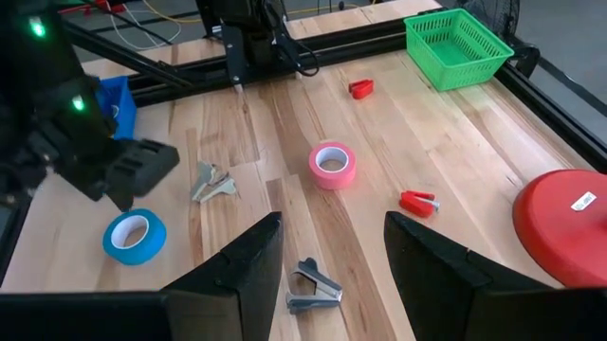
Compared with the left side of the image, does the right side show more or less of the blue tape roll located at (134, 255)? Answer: less
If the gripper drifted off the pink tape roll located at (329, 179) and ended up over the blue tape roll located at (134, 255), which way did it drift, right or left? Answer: left
